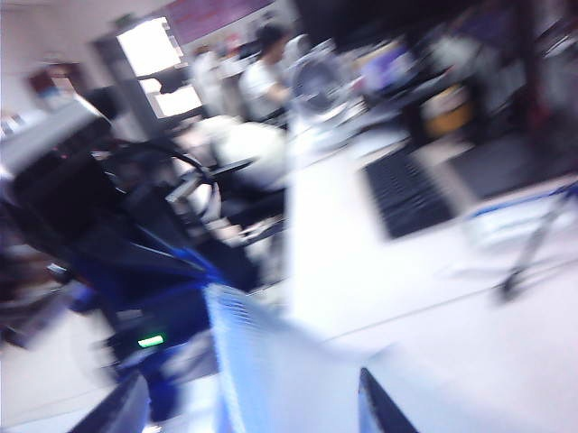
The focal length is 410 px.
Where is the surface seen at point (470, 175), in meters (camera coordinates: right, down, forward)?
(0.358, -0.081, 0.836)

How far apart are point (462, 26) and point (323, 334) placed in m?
0.814

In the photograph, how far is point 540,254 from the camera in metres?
0.578

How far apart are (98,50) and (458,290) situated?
6.324 metres

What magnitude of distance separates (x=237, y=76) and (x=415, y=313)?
9.674 feet

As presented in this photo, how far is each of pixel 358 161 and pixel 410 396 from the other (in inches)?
32.30

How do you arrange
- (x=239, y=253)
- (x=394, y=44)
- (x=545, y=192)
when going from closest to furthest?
(x=545, y=192), (x=394, y=44), (x=239, y=253)

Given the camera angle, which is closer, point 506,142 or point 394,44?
point 506,142

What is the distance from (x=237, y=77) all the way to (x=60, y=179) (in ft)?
10.286

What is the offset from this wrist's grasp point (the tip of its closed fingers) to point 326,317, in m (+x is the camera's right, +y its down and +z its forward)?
(0.059, 0.122, 0.546)

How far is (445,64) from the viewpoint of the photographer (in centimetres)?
110.1

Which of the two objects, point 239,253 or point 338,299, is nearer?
point 338,299

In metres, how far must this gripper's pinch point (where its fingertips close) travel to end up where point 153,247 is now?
0.195

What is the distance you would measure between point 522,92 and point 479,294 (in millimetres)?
445

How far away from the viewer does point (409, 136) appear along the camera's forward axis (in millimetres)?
1085

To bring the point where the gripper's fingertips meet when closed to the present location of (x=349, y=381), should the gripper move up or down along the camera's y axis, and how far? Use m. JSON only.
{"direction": "down", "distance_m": 0.169}

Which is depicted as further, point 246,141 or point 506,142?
point 246,141

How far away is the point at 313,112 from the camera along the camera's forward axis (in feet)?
4.503

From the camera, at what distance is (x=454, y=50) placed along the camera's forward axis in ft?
3.443

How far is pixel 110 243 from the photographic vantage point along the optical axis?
26.2cm

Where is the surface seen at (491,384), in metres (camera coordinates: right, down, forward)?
(0.210, 0.180, 0.439)

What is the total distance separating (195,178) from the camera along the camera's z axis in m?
0.331

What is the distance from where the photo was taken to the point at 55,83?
541.7 cm

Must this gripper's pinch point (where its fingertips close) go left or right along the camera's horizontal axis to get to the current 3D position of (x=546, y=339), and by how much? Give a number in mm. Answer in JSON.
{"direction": "right", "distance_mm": 291}

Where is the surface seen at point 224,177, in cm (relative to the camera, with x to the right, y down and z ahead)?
(-35.7, -19.5, 210.1)

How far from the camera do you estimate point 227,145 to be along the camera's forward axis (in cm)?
220.8

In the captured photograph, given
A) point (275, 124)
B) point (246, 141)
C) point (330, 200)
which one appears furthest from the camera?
point (275, 124)
